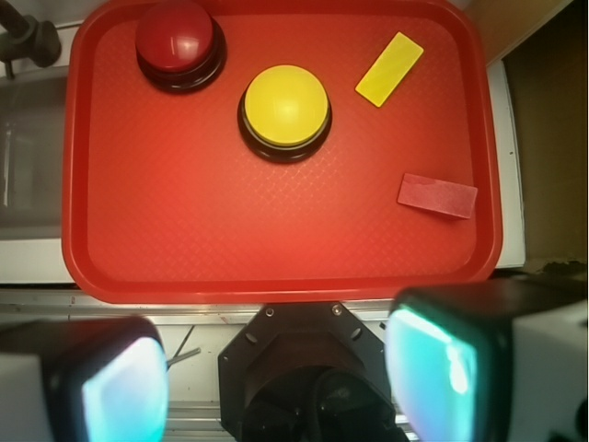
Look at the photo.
sensor-to-red wedge block near column 436, row 196 distance	280 millimetres
depth reading for the yellow wedge block near column 389, row 70	286 millimetres
nearer of the yellow button near column 286, row 105 and the spot at pixel column 501, row 98	the yellow button near column 286, row 105
depth at the red button near column 176, row 36	267 millimetres
straight-line distance the yellow wedge block near column 389, row 70 to the red wedge block near column 436, row 196	130 millimetres
